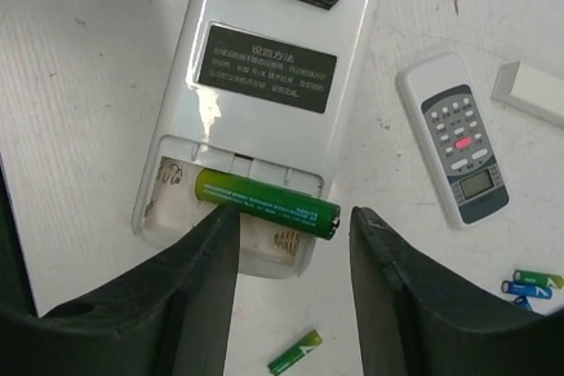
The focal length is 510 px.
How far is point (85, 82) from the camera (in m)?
0.338
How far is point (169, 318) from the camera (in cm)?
7.2
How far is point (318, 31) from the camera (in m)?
0.141
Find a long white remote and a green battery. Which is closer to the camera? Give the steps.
Long white remote: pixel (448, 123), depth: about 38.4 cm
Green battery: pixel (287, 207), depth: about 13.7 cm
Depths: 13.7 < 38.4
Closer to the camera: green battery
